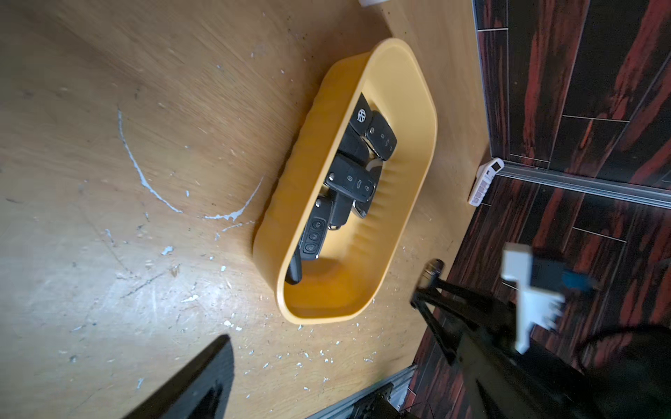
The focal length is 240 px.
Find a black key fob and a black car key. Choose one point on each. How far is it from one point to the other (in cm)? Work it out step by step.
Black key fob: pixel (360, 121), depth: about 25.8 cm
Black car key: pixel (313, 237), depth: about 25.5 cm
Difference across the image: about 13.0 cm
Depth difference = 25.8 - 25.5 = 0.3 cm
Total distance = sqrt(difference across the image^2 + depth difference^2) = sqrt(13.0^2 + 0.3^2) = 13.0 cm
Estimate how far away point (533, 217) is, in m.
0.77
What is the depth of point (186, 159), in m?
0.17
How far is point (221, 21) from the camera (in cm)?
16.0
